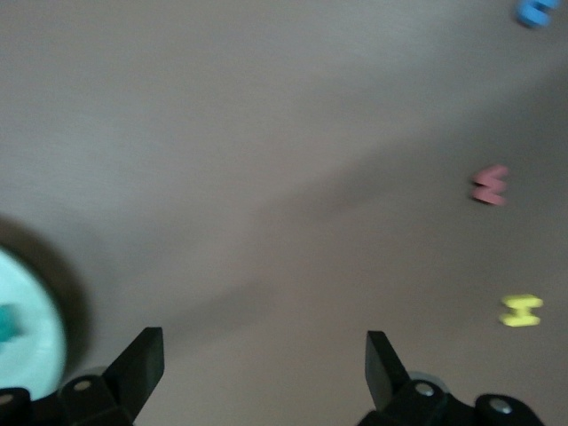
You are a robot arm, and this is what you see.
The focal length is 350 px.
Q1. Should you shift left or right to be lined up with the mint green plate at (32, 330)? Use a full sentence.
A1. In the photo, the mint green plate at (32, 330) is found to the left of the gripper.

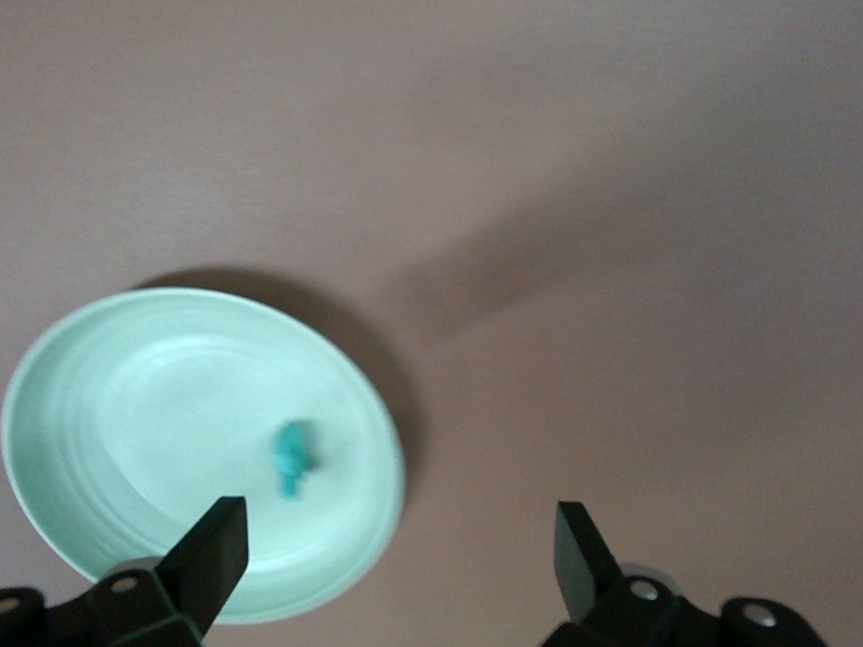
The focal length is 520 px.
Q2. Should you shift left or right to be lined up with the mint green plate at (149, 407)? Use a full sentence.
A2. In the photo, the mint green plate at (149, 407) is found to the left of the gripper.

